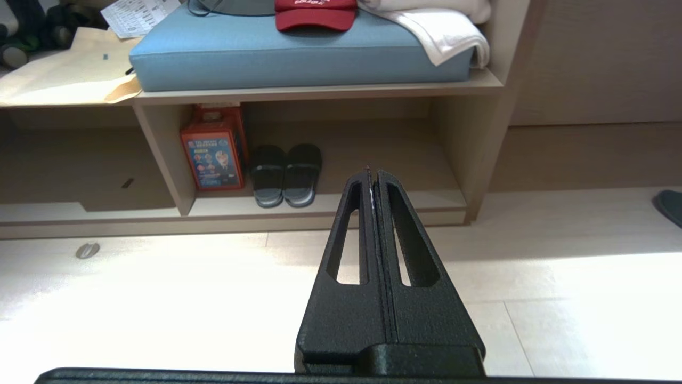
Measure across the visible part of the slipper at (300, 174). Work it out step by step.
Actual size: about 10.0 cm
Edge pixels: (285, 173), (318, 177)
Size in pixels = sqrt((318 - 285)^2 + (177 - 173)^2) = 33 px
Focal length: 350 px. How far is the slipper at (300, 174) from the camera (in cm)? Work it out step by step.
Distance from the camera = focal length * actual size / size in pixels = 350 * 10.0 / 33 = 106.1 cm
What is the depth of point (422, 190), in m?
1.03
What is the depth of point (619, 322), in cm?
79.0
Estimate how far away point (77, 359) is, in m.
0.73
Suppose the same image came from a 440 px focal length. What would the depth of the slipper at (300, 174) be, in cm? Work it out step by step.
Distance from the camera = focal length * actual size / size in pixels = 440 * 10.0 / 33 = 133.3 cm
